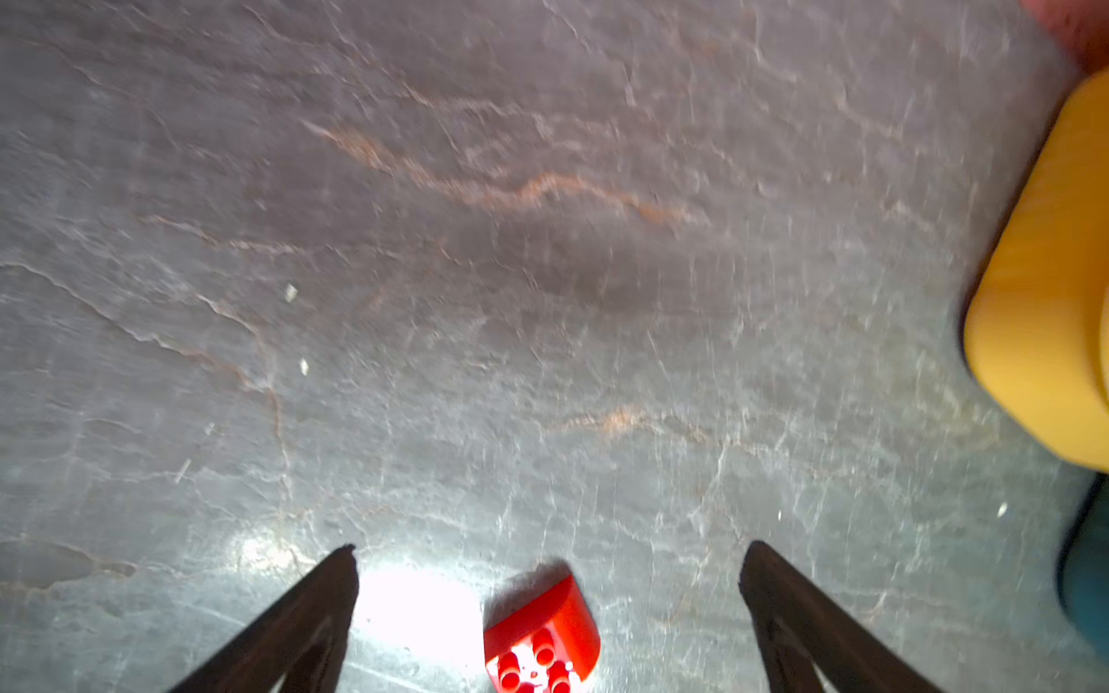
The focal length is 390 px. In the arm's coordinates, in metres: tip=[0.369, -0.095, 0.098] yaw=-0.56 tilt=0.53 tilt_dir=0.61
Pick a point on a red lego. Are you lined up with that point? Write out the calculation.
Red lego: pixel (544, 643)
Where the gripper would land: (504, 463)
Error right in the picture: about 0.015 m
Error up in the picture: about -0.066 m
Picture right, in the arm's axes = (cos(yaw), sin(yaw)) = (cos(-0.56), sin(-0.56)) = (0.847, -0.531)
Picture up, in the arm's axes = (-sin(yaw), cos(yaw)) = (0.531, 0.847)
Move = error right * picture right + error up * picture up = 0.015 * (0.847, -0.531) + (-0.066) * (0.531, 0.847) = (-0.022, -0.064) m
Goal = tip + move = (0.369, -0.095) + (-0.022, -0.064) = (0.347, -0.159) m
Distance to move = sqrt((-0.022)^2 + (-0.064)^2) = 0.068 m
Lined up (within 0.02 m)? 0.068 >= 0.02, so no
